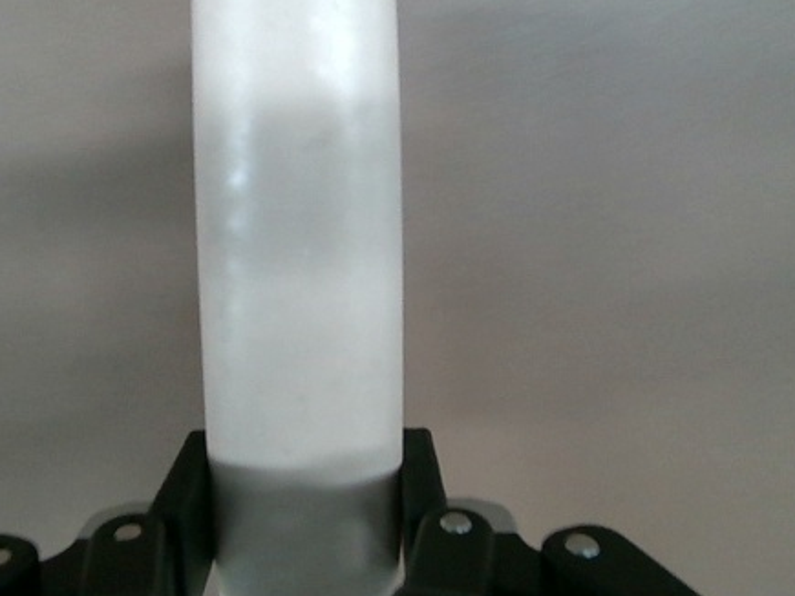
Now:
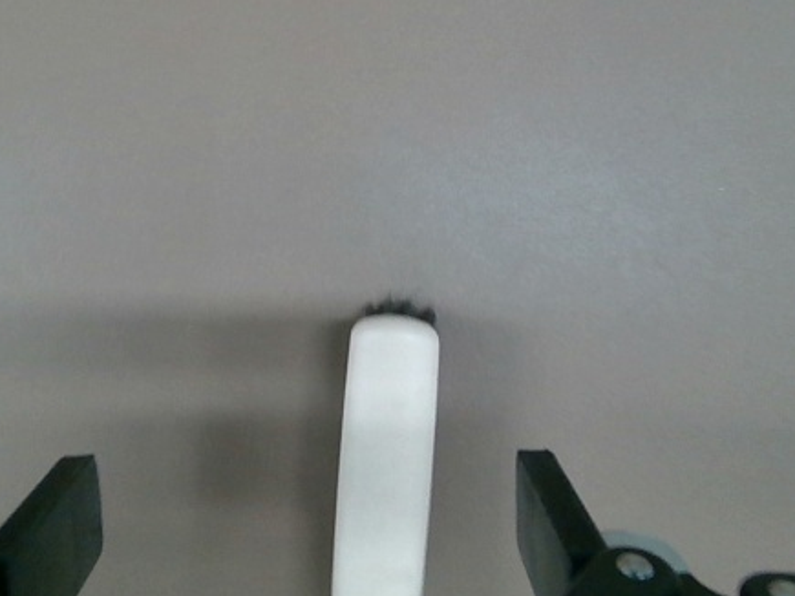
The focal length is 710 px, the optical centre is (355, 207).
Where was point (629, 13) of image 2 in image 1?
out of view
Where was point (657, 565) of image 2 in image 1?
on the gripper
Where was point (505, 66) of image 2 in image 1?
out of view
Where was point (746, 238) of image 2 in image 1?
out of view
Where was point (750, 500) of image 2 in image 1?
out of view
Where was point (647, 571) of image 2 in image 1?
on the gripper
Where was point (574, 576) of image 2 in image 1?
on the gripper
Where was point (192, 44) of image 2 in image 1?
out of view
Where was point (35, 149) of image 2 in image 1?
out of view
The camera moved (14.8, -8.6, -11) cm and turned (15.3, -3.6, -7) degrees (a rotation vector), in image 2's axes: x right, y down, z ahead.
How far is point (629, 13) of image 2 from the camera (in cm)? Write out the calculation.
In image 1: out of view, so can't triangulate
Depth ≈ 34.4 cm
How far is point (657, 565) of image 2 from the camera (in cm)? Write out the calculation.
In image 1: it moves with the camera, so can't triangulate
Depth ≈ 10.3 cm
